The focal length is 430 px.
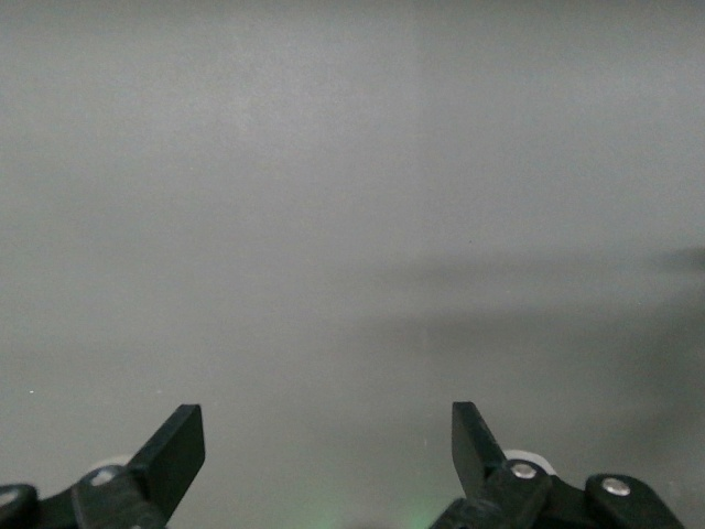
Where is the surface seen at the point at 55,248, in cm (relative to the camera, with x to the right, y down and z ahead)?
(-39.7, -2.7, 55.9)

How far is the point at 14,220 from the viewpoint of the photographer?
0.552 meters

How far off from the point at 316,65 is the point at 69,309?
18.11 inches

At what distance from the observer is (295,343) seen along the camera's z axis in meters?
0.582

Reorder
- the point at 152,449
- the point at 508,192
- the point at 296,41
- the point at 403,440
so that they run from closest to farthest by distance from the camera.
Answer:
the point at 152,449
the point at 296,41
the point at 508,192
the point at 403,440

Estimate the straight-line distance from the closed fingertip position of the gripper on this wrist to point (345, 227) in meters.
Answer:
0.396

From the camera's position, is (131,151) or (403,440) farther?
(403,440)

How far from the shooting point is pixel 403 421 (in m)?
0.606

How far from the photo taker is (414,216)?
0.538 metres

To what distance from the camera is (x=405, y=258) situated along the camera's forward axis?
0.551 m

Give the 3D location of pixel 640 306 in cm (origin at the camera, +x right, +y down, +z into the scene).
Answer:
(37.5, 5.0, 55.7)

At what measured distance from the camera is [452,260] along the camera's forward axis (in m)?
0.550

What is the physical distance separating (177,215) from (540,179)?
45.7cm

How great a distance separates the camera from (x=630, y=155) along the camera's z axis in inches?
20.22

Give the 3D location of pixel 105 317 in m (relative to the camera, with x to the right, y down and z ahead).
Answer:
(-0.344, 0.067, 0.581)

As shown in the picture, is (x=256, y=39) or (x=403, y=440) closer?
(x=256, y=39)

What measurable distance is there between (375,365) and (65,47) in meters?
0.547

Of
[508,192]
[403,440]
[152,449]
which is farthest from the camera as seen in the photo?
[403,440]

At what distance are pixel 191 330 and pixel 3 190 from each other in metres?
0.294

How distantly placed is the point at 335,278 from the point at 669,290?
43.6cm

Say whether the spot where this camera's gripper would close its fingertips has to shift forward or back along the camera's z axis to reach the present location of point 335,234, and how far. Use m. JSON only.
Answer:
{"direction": "forward", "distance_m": 0.381}

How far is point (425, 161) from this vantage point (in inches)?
20.53

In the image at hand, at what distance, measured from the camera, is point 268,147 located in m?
0.522

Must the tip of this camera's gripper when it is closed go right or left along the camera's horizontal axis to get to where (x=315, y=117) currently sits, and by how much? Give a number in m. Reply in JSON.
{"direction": "left", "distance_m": 0.038}

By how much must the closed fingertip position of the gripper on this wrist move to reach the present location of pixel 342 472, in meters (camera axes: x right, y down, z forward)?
(-0.010, 0.238, 0.464)

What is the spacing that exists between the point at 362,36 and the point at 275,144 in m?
0.160

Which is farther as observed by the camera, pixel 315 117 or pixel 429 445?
pixel 429 445
